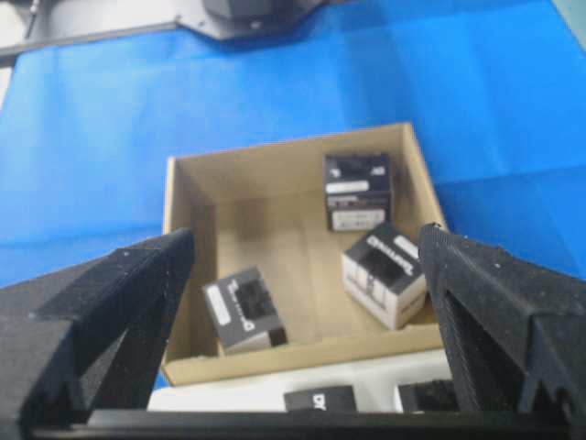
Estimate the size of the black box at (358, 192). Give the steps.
True size ≈ 6.7 cm
Opposite edges: (357, 155), (359, 229)
Apparent size = √((359 - 357)² + (229 - 155)²) = 74 px
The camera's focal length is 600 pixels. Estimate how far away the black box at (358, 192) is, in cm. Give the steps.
Depth = focal length × true size / apparent size = 600 × 6.7 / 74 = 54.3 cm
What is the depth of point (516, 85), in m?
0.64
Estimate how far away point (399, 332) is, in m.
0.40
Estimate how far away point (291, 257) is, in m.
0.54
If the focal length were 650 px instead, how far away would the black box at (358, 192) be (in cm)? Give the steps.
Depth = focal length × true size / apparent size = 650 × 6.7 / 74 = 58.9 cm
